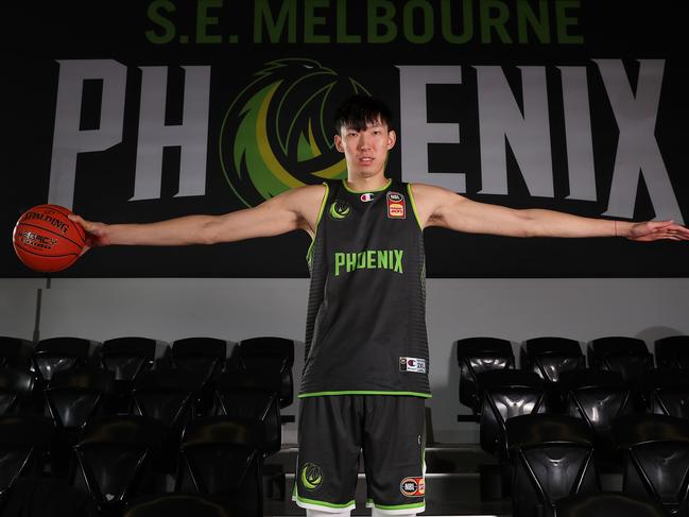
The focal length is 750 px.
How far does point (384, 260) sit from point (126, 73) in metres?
5.63

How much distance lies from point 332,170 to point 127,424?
352 centimetres

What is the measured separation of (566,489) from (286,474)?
69.1 inches

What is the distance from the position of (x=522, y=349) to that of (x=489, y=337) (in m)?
0.31

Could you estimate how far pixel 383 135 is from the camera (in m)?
2.46

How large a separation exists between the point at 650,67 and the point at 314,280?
5898mm

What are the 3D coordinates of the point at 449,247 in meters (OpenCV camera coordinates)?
(0.95, -0.10, 6.78)

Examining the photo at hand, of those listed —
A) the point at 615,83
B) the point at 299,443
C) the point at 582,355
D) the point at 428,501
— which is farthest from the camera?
the point at 615,83

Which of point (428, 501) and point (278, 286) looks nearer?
point (428, 501)

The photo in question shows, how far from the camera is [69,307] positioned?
22.5 feet

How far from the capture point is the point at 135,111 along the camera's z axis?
7.13m

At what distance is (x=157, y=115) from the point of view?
7.12 m

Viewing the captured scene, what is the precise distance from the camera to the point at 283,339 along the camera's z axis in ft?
21.0

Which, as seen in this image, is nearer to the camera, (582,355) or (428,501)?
(428,501)

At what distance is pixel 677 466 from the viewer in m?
3.72

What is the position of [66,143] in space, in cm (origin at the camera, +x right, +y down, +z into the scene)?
(-260, -107, 704)

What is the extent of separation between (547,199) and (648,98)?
1.39 m

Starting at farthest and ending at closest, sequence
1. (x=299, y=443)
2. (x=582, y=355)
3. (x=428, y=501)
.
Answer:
(x=582, y=355) → (x=428, y=501) → (x=299, y=443)

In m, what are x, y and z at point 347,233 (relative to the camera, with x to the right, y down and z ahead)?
(0.01, -0.08, 2.40)

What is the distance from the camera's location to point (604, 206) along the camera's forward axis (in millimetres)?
6838

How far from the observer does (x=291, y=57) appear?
7.22 m

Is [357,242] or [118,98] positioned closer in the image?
[357,242]

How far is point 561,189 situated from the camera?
6.89m
